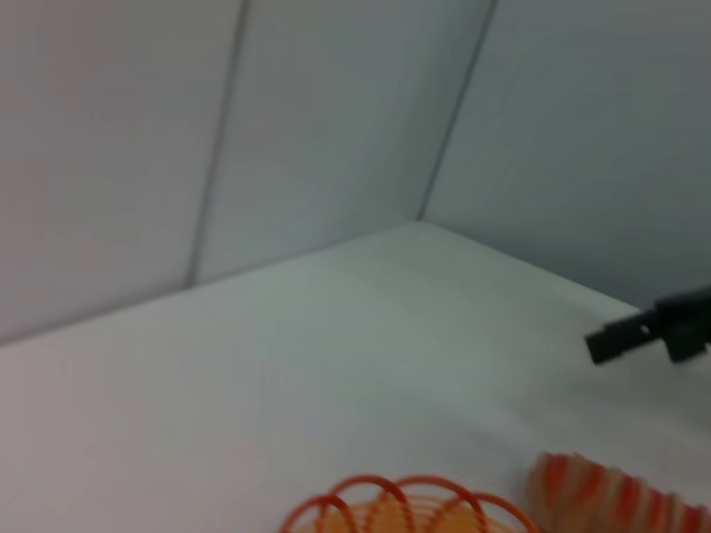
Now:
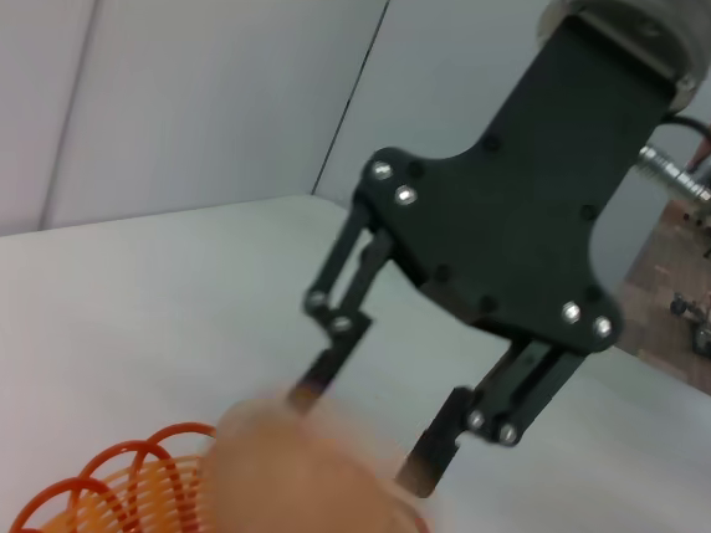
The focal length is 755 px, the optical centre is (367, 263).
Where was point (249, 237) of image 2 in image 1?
[368, 273]
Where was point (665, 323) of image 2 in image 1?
out of view
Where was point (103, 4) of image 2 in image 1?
[233, 82]
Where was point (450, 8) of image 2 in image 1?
[543, 28]
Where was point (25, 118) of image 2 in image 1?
[174, 193]
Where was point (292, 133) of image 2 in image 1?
[398, 166]
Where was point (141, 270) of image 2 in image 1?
[279, 317]
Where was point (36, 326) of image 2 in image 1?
[203, 382]
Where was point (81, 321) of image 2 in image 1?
[239, 373]
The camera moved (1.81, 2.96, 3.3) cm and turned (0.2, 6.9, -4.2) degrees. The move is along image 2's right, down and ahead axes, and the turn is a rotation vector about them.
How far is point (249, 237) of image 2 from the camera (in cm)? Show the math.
Match in image 1: (368, 273)
Lens distortion: small
Without the rotation = (368, 273) rotated by (-0.2, -6.9, 4.2) degrees = (276, 272)
Shift in y = 272 - 237 = 35 px
Pixels from centre = 272 - 263 = 9 px
Depth = (focal length × move down - pixels from centre × move ahead) / shift = (755 × 2.96 - 9 × 3.3) / 35 = (2234.8 - 29.7) / 35 = 2205.1 / 35 = 63.0 cm
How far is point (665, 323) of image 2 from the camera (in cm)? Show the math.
Match in image 1: out of view, so can't triangulate
Estimated depth ≈ 305.1 cm
